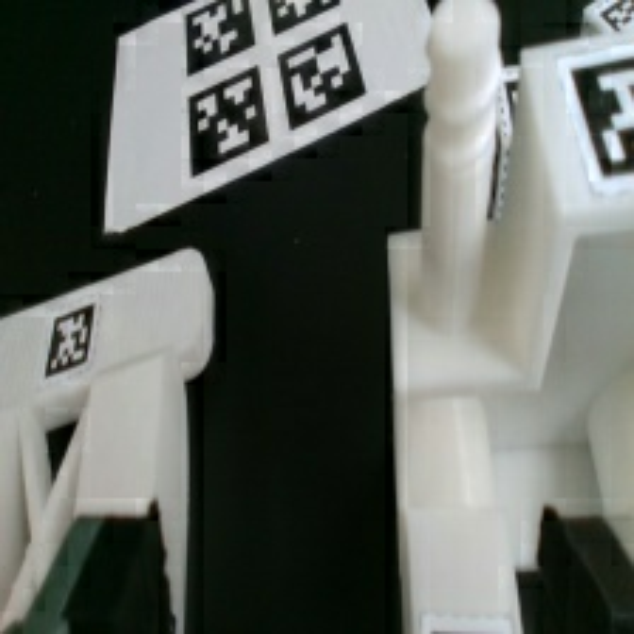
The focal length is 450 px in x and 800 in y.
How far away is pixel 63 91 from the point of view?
0.331 meters

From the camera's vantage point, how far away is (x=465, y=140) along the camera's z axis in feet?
0.283

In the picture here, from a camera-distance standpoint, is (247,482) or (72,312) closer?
(247,482)

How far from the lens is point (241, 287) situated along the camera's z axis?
0.751 ft

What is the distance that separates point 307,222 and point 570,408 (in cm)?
13.3

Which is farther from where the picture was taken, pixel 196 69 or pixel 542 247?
pixel 196 69

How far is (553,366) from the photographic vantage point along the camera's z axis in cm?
14.4

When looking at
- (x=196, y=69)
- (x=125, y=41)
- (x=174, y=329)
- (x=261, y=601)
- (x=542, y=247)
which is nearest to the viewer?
(x=542, y=247)

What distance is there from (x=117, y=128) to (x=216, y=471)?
17.8 centimetres

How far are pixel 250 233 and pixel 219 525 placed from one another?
0.309 feet

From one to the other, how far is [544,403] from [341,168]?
0.430 feet

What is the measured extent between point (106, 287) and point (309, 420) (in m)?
0.106

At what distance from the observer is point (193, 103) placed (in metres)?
0.297

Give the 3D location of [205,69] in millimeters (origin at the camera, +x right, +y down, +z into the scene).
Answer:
(-81, -95, 310)

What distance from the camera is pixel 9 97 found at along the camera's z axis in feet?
1.118

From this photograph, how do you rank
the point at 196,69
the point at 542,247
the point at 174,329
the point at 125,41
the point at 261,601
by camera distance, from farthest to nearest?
1. the point at 125,41
2. the point at 196,69
3. the point at 174,329
4. the point at 261,601
5. the point at 542,247

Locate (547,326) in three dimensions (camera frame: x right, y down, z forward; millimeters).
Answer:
(49, 2, 97)

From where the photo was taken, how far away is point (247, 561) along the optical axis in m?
0.175

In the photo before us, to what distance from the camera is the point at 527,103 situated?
97 millimetres

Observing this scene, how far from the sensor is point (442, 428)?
14.5 centimetres

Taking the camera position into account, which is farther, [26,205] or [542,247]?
[26,205]

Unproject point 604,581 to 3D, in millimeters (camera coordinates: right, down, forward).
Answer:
(44, 24, 70)

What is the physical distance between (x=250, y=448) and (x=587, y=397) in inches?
5.08
